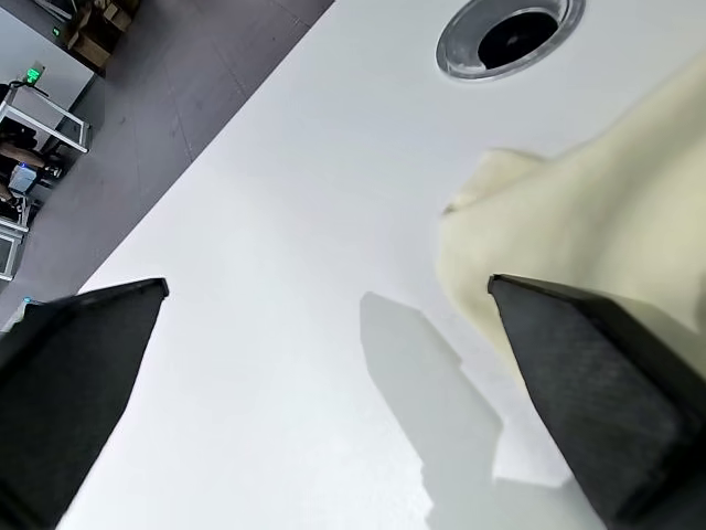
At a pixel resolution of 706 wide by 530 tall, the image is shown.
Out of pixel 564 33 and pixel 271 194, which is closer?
pixel 564 33

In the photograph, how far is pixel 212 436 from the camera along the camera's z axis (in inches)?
7.44

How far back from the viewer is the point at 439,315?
5.50 inches

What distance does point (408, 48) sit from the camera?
0.205m

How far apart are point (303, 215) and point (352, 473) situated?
0.143m

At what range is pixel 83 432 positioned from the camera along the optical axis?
66 mm

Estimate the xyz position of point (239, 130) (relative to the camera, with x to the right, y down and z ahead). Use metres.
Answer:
(-0.096, -0.127, 0.284)

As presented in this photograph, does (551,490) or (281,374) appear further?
(281,374)

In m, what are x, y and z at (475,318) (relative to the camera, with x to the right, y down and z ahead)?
(0.048, 0.015, 0.132)

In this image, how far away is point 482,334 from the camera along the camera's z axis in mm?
128

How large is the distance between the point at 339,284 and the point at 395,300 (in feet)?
0.117

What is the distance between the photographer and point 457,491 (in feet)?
0.377

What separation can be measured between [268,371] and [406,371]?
0.270ft

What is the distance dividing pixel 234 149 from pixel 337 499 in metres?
0.262

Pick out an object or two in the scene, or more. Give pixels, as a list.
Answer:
- round cable port (510, 35)

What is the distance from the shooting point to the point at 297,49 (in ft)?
0.909

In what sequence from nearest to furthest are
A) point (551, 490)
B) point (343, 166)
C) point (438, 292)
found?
point (551, 490) < point (438, 292) < point (343, 166)

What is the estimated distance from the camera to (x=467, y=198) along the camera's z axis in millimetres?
149
